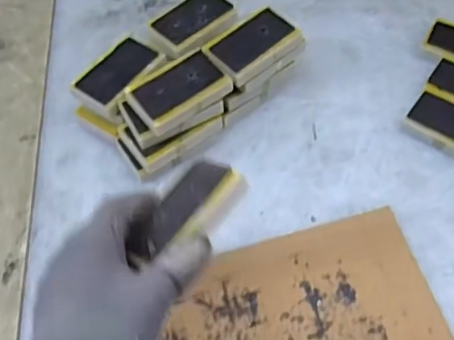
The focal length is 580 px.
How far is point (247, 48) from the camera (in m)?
0.530
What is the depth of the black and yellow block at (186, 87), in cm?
50.5
